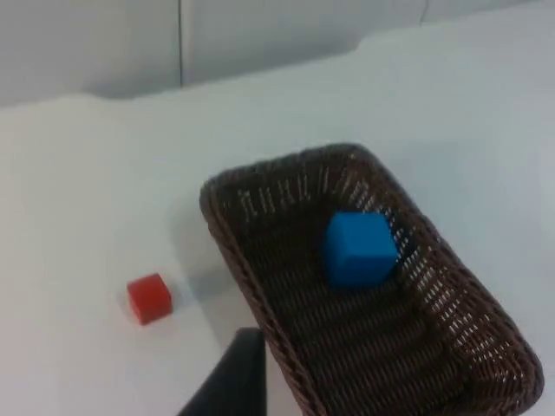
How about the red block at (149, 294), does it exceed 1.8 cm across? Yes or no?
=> Yes.
